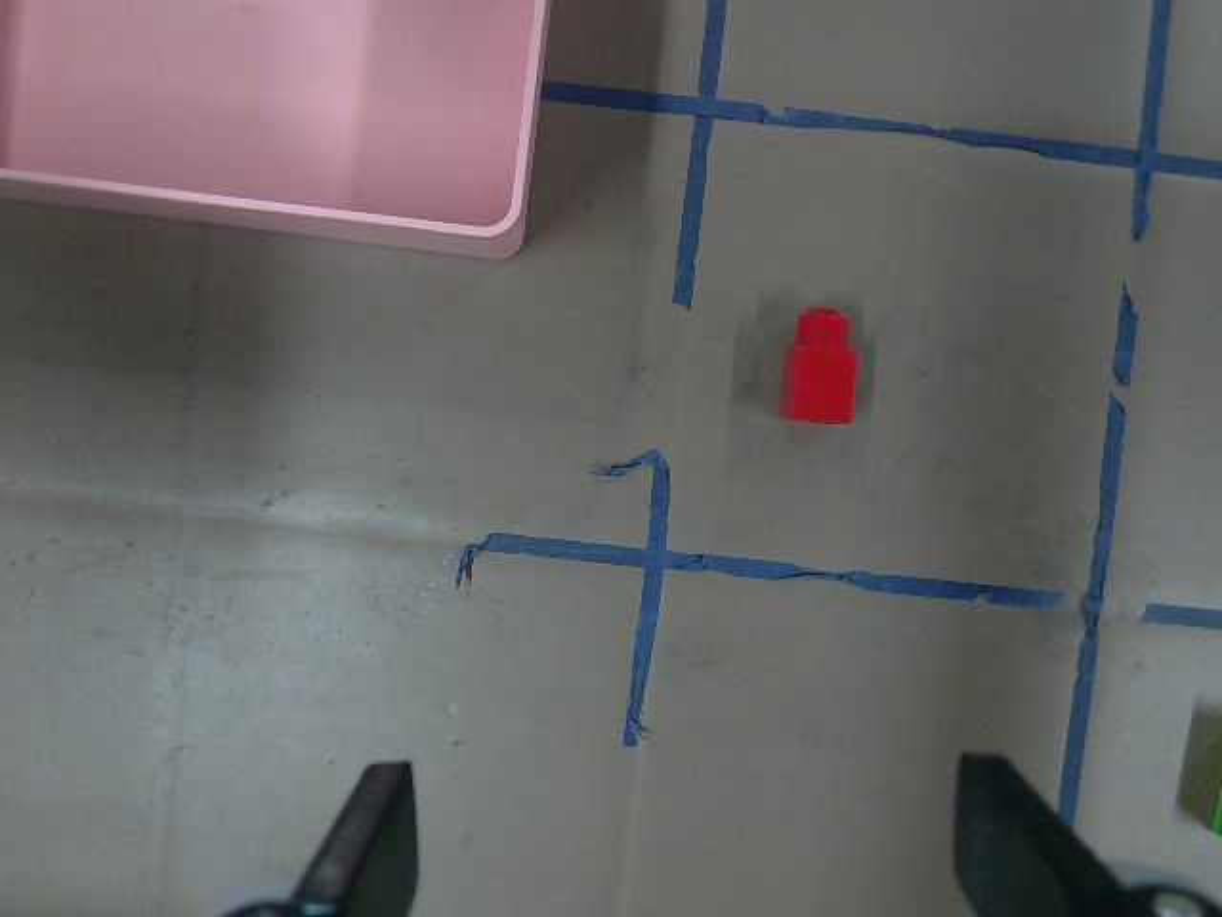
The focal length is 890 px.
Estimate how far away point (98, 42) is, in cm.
45.8
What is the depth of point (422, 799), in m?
0.476
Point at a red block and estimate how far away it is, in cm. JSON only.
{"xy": [821, 363], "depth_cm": 44.0}
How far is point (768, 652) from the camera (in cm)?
47.6
